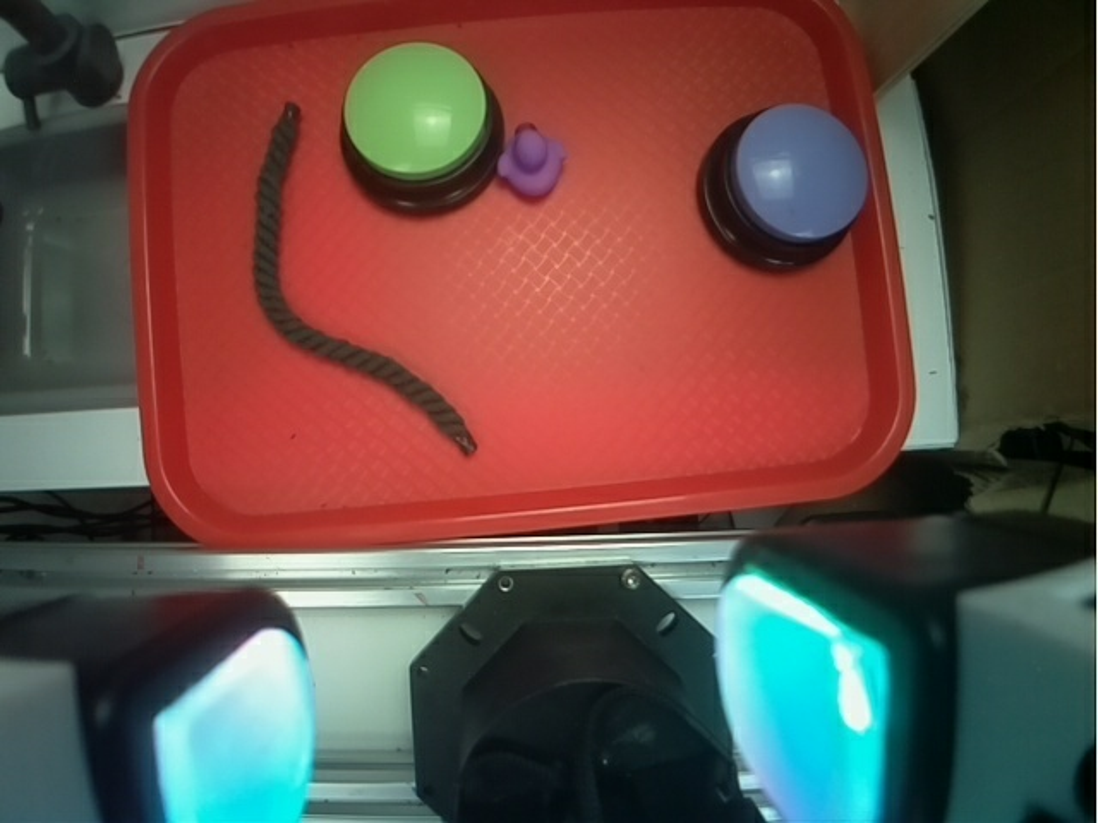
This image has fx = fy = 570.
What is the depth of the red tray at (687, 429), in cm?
30.5
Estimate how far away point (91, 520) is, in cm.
29.7
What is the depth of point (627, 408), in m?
0.300
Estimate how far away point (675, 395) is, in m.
0.300
